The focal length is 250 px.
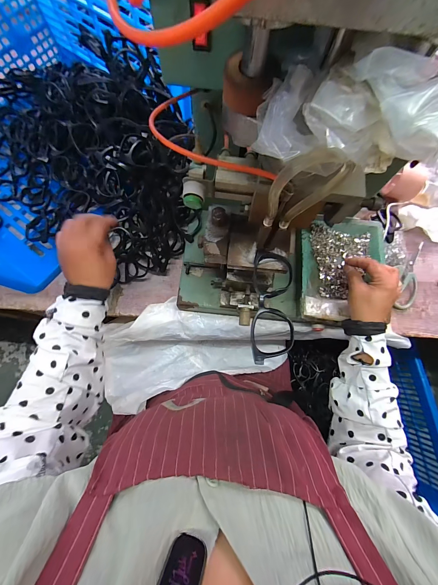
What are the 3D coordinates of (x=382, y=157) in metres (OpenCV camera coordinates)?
(0.092, -0.076, 0.143)

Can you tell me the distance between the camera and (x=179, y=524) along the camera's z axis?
0.189 metres

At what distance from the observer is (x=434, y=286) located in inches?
20.62

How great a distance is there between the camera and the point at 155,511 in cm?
18.3

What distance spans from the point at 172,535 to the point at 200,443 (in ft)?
0.241

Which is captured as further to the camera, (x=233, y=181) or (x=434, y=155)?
(x=434, y=155)

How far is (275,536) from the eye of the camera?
0.637 ft

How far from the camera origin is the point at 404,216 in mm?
523

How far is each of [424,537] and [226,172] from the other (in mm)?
353

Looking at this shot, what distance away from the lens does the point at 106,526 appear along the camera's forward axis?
18.7 centimetres

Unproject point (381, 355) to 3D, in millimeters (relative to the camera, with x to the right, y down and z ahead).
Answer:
(233, 90, 363)

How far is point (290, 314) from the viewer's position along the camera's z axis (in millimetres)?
454

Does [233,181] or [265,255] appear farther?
[265,255]

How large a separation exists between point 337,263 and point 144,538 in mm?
448

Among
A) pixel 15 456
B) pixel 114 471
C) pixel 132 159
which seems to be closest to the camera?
pixel 114 471

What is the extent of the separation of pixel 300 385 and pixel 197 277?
511mm

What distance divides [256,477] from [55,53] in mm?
912

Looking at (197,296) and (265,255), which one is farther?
(197,296)

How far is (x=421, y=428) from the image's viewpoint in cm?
81.7

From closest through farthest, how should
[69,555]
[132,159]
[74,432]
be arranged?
1. [69,555]
2. [74,432]
3. [132,159]

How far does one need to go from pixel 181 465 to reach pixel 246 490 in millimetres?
60

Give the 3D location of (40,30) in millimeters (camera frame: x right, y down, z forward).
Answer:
(-388, -569, 551)

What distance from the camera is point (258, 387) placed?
0.505 meters
